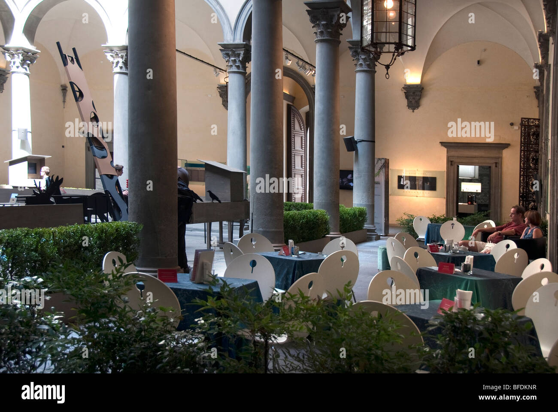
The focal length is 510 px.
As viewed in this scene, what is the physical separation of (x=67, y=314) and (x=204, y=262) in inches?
67.6

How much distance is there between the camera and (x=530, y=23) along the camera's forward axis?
1427 cm

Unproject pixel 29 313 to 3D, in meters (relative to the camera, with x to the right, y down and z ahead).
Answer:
(-1.08, 0.47, 2.20)

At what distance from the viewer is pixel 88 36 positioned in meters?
19.7

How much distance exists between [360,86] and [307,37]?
5556 mm

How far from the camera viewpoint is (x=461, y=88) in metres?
18.0

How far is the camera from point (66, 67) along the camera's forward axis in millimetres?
8062

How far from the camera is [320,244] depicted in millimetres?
10242

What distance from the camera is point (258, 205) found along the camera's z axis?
753 centimetres

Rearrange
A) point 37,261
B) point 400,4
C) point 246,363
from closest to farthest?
point 246,363 → point 37,261 → point 400,4

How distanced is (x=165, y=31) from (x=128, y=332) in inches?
161

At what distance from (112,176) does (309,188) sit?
1266 centimetres

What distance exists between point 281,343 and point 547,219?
21.3 feet

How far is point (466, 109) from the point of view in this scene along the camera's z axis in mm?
18031

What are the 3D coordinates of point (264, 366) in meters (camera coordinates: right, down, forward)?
(-0.06, 0.64, 2.03)

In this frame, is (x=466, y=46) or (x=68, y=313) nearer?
(x=68, y=313)

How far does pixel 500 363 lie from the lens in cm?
166

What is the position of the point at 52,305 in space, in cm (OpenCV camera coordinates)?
(-200, 88, 450)

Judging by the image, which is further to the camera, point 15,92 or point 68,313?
point 15,92

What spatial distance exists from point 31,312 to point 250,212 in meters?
5.53

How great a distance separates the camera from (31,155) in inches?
462

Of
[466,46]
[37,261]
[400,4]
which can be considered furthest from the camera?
[466,46]

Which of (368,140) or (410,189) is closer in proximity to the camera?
(368,140)
